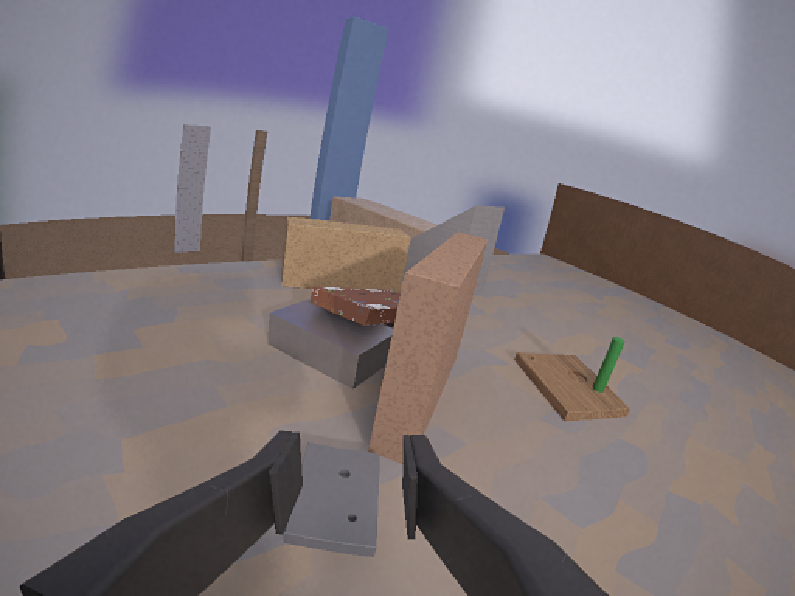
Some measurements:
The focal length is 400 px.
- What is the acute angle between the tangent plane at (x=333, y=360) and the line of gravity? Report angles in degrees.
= 0
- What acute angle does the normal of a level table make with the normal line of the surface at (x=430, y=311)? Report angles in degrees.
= 90
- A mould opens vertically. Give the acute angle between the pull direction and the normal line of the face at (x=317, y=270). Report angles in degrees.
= 90
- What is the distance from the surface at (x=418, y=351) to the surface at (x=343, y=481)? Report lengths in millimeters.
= 83
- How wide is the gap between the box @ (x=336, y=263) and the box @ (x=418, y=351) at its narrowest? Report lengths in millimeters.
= 150
